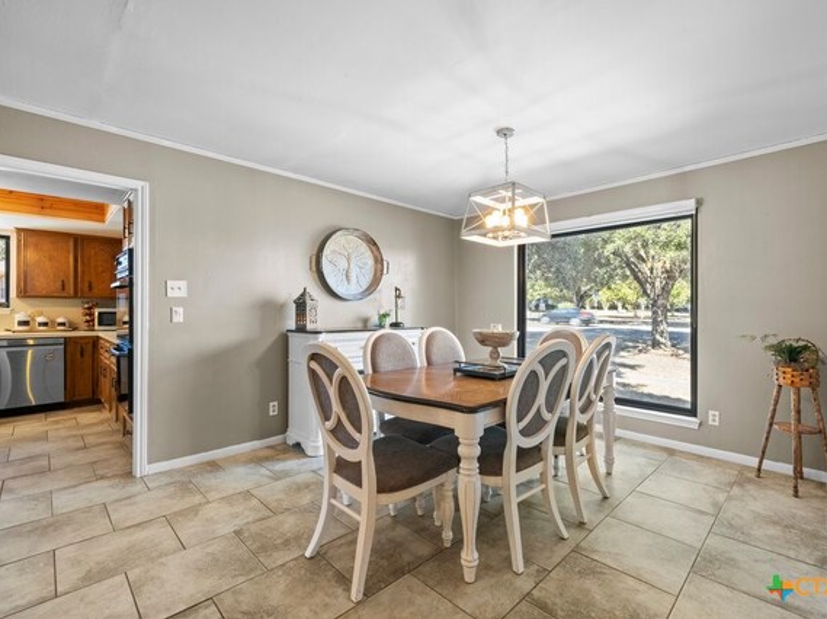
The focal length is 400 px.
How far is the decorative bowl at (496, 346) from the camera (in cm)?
243.4
